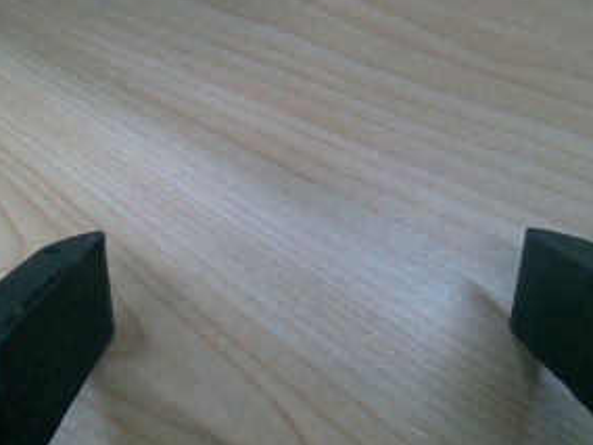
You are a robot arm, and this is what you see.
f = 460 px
Estimate, in the real 3D scene, the distance from the surface at (209, 262) to the surface at (205, 55). Use millimetres. Number only. 67
How far away from the viewer does the surface at (241, 145) sit, in millimetres? Number only. 120
The surface at (205, 55) or the surface at (209, 262): which one is farther away from the camera? surface at (205, 55)
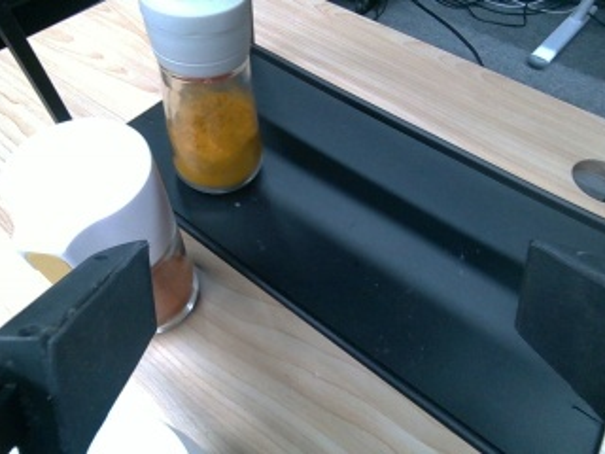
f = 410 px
Estimate, in the real 3D scene, the distance from the surface at (588, 173) to the surface at (590, 52). Use millimetres. Number only. 1623
How far away from the viewer does the surface at (588, 173) sit, in millimetres? Number only. 358
The surface at (265, 371) or the surface at (140, 72): which one is farther away from the camera? surface at (140, 72)
